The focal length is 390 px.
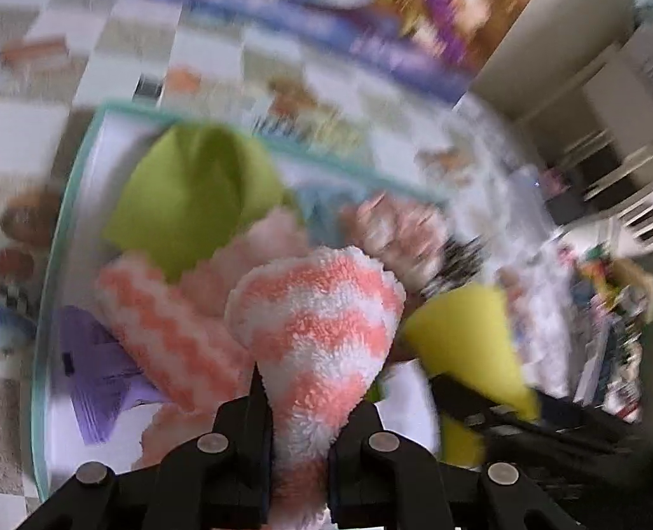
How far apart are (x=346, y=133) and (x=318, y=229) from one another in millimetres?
136

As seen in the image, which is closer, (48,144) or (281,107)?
(48,144)

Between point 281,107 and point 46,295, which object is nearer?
point 46,295

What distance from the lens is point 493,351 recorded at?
0.19m

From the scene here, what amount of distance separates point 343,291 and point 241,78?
0.907 ft

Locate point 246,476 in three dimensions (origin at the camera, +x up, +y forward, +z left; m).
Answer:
(-0.043, 0.069, 0.015)

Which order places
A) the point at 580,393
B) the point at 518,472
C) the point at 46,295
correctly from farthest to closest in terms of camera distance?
the point at 580,393, the point at 46,295, the point at 518,472

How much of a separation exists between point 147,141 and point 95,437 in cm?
18.8

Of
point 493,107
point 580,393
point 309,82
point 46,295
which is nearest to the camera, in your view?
point 46,295

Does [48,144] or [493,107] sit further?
[493,107]

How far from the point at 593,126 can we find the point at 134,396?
1.06 metres

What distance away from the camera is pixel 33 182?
7.24 inches

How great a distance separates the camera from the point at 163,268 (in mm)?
184

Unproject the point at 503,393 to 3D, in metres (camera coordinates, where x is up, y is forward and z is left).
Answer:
(-0.068, 0.187, -0.096)

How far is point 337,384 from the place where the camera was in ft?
0.29

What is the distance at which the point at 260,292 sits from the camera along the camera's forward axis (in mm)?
110

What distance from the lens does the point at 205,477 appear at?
6.5 centimetres

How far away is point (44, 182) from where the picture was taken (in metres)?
0.19

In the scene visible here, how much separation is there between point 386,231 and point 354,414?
0.617 ft

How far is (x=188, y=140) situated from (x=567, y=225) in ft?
1.71

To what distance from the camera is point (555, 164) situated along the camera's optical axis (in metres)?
0.84

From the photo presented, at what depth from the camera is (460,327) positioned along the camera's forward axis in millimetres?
191

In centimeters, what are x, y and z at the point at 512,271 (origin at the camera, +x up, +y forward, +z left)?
(-0.7, 43.5, -22.5)
